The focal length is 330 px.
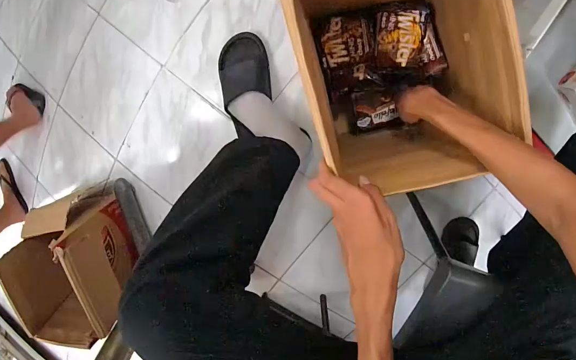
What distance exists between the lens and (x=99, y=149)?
0.88 metres

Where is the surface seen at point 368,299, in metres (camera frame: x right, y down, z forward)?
(0.085, 0.131, 0.339)

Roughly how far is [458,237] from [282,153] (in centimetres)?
54.3

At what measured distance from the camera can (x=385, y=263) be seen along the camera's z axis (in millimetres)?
341

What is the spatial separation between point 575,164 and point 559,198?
296mm

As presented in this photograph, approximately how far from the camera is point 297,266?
935 mm

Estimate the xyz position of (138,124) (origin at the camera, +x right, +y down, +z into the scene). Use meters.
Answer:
(-0.425, -0.155, 0.855)

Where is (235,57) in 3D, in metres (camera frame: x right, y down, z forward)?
(-0.136, -0.288, 0.747)

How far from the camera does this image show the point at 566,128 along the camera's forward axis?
0.55m

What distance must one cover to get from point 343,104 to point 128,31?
0.64 metres

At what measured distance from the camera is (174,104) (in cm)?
82.4

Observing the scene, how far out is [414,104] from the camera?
0.47m

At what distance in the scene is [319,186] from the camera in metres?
0.40

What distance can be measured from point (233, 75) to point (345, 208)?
19.88 inches

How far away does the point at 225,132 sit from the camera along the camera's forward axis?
0.81 metres

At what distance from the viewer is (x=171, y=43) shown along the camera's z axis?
77.4 cm
